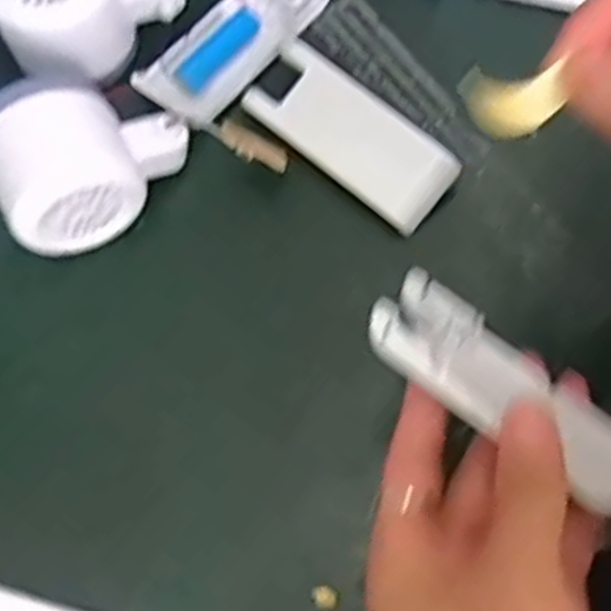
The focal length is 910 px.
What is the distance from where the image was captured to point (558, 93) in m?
0.250

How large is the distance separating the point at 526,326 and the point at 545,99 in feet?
0.526

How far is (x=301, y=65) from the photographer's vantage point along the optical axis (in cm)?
42.2

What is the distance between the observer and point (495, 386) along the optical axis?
308 mm

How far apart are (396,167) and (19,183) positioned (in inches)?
6.20

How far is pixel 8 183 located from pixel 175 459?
136 mm

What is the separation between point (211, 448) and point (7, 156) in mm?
151

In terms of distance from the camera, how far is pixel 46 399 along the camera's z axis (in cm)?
40.1

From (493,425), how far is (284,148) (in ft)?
0.590

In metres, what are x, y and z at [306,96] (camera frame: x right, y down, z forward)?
(0.001, -0.095, 0.419)

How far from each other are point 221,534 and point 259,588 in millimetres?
29

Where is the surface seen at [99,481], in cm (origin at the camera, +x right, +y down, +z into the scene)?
(-8.8, 7.6, 39.4)

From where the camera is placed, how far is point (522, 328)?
1.291 feet

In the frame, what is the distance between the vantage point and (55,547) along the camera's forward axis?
0.376 m

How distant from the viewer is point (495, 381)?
310mm

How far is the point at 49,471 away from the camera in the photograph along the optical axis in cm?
39.0

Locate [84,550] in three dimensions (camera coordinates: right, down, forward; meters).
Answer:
(-0.091, 0.102, 0.379)

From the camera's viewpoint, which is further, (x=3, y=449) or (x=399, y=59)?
(x=399, y=59)

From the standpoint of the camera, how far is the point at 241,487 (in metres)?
0.406
